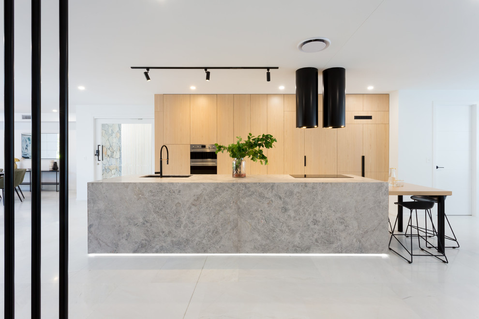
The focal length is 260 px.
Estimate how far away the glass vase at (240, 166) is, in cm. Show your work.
Opposite edges: (239, 158), (239, 177)
Actual size ≈ 22.5 cm
Apparent size = 177 - 158 = 19 px
Distance from the camera = focal length · actual size / apparent size = 260 · 22.5 / 19 = 307.9 cm
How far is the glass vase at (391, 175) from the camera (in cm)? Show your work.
Opposite edges: (392, 167), (391, 185)
Actual size ≈ 21.5 cm
Apparent size = √((392 - 391)² + (185 - 167)²) = 18 px
Distance from the camera = focal length · actual size / apparent size = 260 · 21.5 / 18 = 310.6 cm
